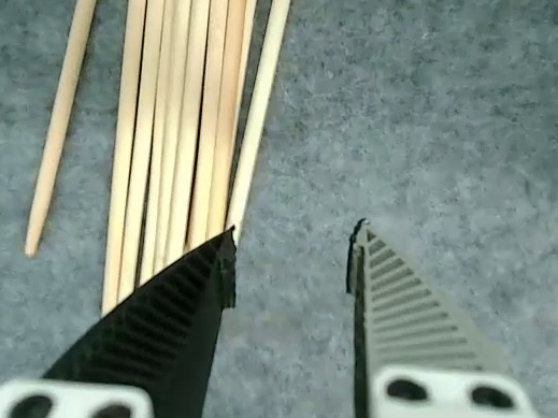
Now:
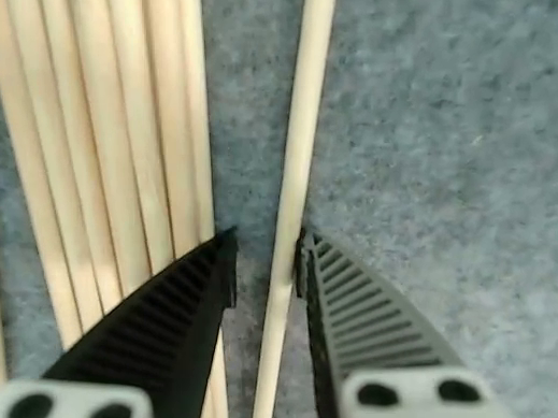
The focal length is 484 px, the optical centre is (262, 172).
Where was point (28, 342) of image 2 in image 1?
[79, 155]
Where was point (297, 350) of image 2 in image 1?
[278, 203]
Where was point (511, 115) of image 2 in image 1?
[449, 20]
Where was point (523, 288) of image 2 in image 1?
[455, 173]
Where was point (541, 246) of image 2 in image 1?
[469, 135]
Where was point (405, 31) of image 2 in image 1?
out of view
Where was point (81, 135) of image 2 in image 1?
out of view
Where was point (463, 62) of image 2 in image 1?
out of view
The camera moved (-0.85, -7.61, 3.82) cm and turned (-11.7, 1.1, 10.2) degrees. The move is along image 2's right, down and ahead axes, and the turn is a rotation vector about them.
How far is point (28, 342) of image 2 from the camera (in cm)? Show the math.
In image 1: (79, 155)
Lens distortion: small
Without the rotation = (79, 155) rotated by (11.7, -1.1, -10.2) degrees = (55, 89)
Parallax in y = 89 - 342 = -253 px
Pixels from centre = 89 - 172 = -83 px
Depth = (focal length × move down - pixels from centre × move ahead) / parallax = (484 × (-7.61) - (-83) × 3.82) / (-253) = (-3683.24 - (-317.06)) / (-253) = -3366.18 / (-253) = 13.3 cm
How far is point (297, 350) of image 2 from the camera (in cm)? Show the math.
In image 1: (278, 203)
Lens distortion: small
Without the rotation = (278, 203) rotated by (11.7, -1.1, -10.2) degrees = (265, 102)
Parallax in y = 102 - 350 = -248 px
Pixels from centre = 102 - 172 = -70 px
Depth = (focal length × move down - pixels from centre × move ahead) / parallax = (484 × (-7.61) - (-70) × 3.82) / (-248) = (-3683.24 - (-267.4)) / (-248) = -3415.84 / (-248) = 13.8 cm
